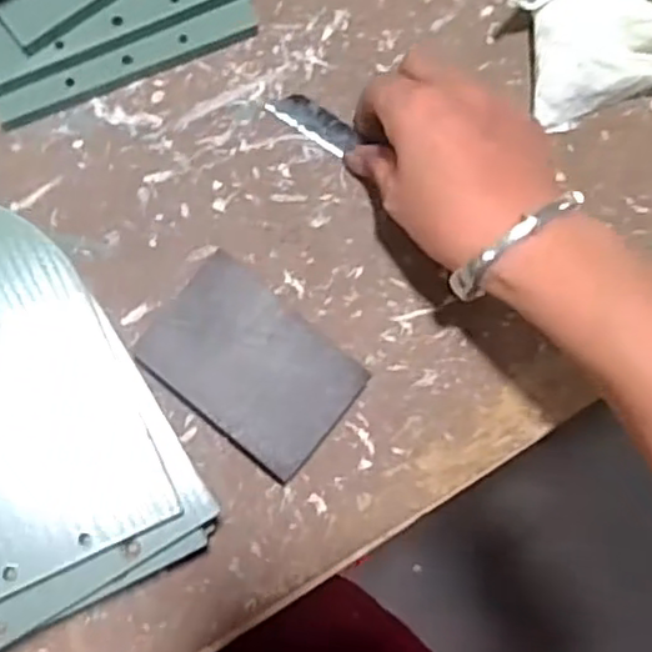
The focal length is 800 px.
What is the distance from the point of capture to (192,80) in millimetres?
435

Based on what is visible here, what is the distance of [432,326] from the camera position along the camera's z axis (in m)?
0.437

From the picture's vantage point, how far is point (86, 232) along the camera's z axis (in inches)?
16.15

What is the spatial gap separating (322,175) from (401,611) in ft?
3.603

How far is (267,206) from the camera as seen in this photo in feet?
1.415

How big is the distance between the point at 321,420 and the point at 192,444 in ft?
0.222

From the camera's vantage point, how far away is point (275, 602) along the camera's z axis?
0.398 meters

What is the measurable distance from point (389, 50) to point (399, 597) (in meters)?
1.104

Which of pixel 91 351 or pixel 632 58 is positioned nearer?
pixel 91 351

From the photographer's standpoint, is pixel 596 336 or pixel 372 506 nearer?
pixel 596 336

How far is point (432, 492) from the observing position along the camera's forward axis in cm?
42.2

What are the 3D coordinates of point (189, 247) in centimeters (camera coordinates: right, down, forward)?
(-7.4, -4.1, 42.0)

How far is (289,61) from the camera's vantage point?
44.8cm

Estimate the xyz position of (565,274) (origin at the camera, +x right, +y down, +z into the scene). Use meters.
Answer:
(0.095, -0.020, 0.334)

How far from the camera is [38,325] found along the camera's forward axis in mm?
331

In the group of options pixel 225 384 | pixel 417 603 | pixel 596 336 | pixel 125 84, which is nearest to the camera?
pixel 596 336

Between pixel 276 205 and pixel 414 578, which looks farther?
pixel 414 578

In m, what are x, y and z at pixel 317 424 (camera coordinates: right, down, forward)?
(-0.005, 0.048, 0.390)

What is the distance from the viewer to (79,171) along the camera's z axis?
0.417 m

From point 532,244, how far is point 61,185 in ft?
0.785

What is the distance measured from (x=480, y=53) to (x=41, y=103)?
0.245 m

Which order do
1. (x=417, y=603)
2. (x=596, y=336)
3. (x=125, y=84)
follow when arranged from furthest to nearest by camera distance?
(x=417, y=603) → (x=125, y=84) → (x=596, y=336)

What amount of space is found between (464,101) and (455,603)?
44.33 inches
